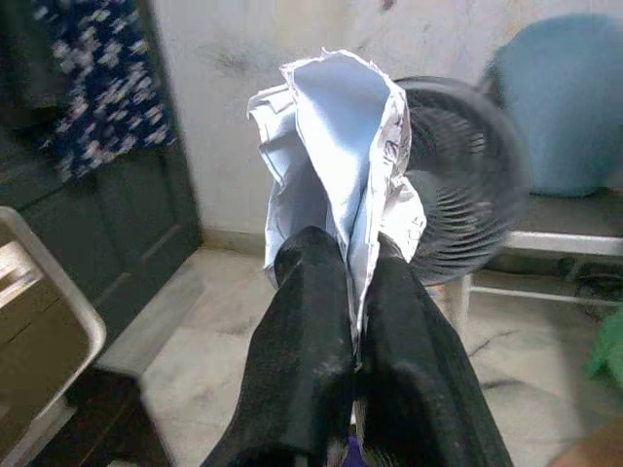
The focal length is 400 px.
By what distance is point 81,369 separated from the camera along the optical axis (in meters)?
0.456

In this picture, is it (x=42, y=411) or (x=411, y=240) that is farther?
(x=42, y=411)

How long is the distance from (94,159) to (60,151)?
0.241 ft

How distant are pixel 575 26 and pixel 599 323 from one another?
76.4cm

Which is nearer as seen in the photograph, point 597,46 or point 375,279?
point 375,279

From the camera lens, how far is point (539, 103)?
3.166ft

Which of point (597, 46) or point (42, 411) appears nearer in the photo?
point (42, 411)

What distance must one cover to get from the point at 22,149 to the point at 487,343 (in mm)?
1203

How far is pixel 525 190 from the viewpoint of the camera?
0.440 meters

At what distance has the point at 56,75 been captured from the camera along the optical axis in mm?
824

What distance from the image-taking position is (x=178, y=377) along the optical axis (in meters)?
1.010

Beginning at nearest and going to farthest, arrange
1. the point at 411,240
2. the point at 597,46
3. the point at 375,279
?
the point at 375,279, the point at 411,240, the point at 597,46

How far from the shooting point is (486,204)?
452 mm

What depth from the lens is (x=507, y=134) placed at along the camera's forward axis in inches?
16.77

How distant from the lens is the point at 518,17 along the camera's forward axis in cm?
100.1

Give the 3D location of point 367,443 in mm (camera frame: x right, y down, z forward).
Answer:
(9, 35, 65)

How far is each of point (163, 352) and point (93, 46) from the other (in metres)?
0.800

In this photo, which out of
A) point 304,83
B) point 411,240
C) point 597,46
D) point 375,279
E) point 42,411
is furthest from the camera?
point 597,46

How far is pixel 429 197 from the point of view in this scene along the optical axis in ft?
1.497

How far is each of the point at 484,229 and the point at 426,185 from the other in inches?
3.35

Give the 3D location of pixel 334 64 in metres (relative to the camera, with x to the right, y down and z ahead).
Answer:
(0.006, -0.039, 0.094)

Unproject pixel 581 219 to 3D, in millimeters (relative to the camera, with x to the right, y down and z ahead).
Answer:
(611, -24, 894)

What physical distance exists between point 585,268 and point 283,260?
1.373m
